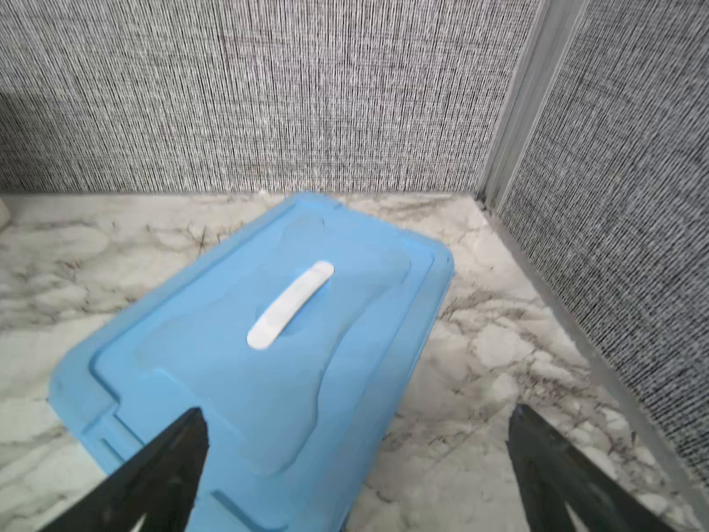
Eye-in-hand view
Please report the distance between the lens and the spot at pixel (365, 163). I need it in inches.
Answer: 18.9 in
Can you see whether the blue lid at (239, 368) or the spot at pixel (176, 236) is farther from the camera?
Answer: the spot at pixel (176, 236)
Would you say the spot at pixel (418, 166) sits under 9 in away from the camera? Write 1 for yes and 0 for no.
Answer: 0
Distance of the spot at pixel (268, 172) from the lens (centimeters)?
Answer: 47.2 cm
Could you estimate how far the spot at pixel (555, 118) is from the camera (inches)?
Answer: 15.6 in
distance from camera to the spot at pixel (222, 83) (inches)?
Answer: 15.6 in
